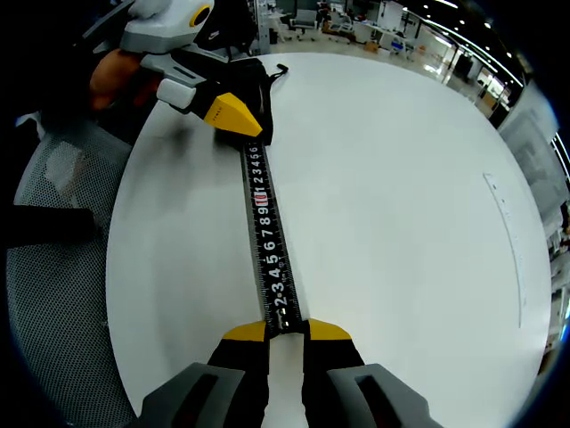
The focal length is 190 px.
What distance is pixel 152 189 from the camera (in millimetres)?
162

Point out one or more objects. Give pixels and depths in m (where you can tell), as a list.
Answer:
- blade (268, 242): 0.125 m
- mesh chair (53, 295)

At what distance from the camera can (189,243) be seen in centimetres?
14.2

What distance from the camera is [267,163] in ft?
0.52

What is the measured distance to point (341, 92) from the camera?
21.0 centimetres

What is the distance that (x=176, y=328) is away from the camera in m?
0.12

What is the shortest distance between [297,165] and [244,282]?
0.358 ft

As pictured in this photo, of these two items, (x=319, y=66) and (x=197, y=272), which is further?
(x=319, y=66)

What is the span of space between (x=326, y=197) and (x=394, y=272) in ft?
0.27

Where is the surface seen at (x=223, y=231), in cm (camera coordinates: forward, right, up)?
(14.5, -5.2, -0.4)

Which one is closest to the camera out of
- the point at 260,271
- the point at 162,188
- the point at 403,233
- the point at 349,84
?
the point at 260,271

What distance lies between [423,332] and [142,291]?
0.25m

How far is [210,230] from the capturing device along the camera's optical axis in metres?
0.15

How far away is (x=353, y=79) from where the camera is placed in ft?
0.75

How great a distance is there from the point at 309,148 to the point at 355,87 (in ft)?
0.54

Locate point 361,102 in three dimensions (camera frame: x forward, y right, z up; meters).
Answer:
(0.202, 0.099, 0.169)

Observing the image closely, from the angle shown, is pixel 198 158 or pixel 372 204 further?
pixel 198 158

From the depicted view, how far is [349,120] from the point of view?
187 mm
